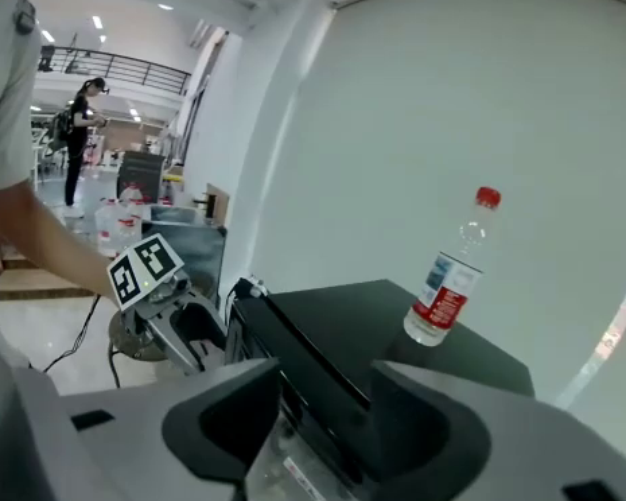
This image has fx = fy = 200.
<question>Report the depth value at the spot at pixel x=222, y=174. Measure in m.</question>
<answer>1.47</answer>
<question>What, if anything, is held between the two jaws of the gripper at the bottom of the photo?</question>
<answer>The gripper is not holding anything between its jaws.</answer>
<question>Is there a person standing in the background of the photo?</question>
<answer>Yes, a person in dark clothing is standing in the background.</answer>
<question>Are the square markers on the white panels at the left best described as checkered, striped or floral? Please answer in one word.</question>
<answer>Checkered</answer>
<question>Is the spot at x=372, y=319 further away from the camera than the bottle at x=443, y=279?</question>
<answer>yep</answer>
